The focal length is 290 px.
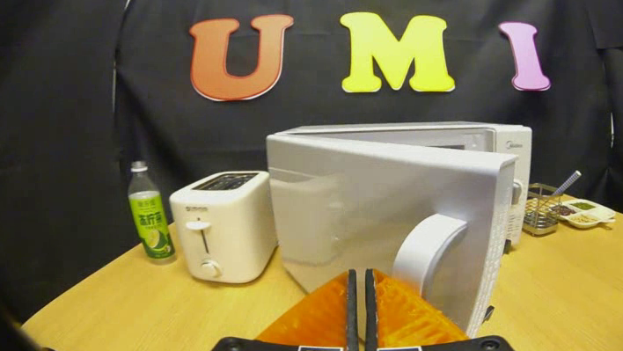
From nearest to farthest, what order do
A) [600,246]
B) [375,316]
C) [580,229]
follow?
1. [375,316]
2. [600,246]
3. [580,229]

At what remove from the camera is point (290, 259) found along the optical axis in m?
0.36

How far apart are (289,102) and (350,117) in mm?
174

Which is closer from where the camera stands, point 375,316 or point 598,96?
point 375,316

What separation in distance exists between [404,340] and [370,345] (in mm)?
13

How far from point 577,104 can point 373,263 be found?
3.315 ft

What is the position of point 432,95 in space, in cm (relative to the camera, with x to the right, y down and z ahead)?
(33.6, -25.6, 70.8)

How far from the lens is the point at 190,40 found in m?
0.69

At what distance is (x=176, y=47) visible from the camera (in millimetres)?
686

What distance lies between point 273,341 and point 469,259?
0.349 ft

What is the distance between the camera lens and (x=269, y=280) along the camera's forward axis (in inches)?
15.91

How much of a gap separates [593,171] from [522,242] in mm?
673

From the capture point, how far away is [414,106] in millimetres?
721

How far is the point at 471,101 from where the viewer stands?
0.69 meters

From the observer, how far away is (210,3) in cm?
67.5

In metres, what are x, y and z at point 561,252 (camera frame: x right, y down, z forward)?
(0.419, 0.169, 0.328)

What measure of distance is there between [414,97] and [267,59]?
1.415 feet

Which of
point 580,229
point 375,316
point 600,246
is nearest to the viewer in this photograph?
point 375,316

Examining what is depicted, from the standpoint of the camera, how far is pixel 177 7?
0.66m

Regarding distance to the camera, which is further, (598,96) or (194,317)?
(598,96)

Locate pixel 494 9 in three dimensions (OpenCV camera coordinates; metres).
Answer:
(0.575, -0.624, 0.622)

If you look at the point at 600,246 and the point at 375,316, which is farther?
the point at 600,246

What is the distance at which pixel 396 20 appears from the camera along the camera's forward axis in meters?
0.69
